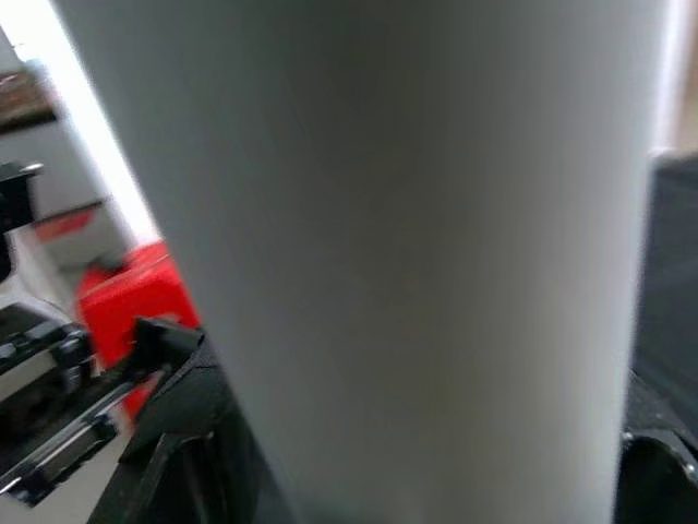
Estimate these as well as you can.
the surface at (455, 424) depth from viewpoint: 0.057 m
camera-to-surface at (637, 468) distance: 0.063 m
more remote of the surface at (530, 170) and the surface at (195, 369): the surface at (195, 369)
the surface at (250, 251) depth value: 0.050 m
the surface at (637, 468) → the surface at (395, 201) length: 0.054 m
distance camera to the surface at (395, 201): 0.046 m
the surface at (569, 350) z distance from camera: 0.054 m
d(the surface at (569, 350), the surface at (195, 369)): 0.056 m
